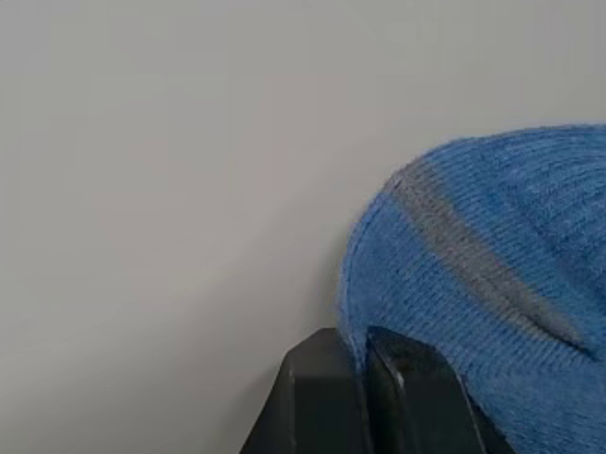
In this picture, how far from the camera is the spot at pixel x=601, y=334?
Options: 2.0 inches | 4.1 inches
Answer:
4.1 inches
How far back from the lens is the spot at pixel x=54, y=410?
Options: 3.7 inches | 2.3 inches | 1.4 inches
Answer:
3.7 inches
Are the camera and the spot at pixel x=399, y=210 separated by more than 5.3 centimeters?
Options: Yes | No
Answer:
Yes
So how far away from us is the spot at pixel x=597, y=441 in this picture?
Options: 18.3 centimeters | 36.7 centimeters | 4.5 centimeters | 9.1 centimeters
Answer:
9.1 centimeters
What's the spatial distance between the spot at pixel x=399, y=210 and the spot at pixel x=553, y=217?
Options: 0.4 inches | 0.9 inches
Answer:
0.9 inches
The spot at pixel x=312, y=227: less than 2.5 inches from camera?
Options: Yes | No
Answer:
No
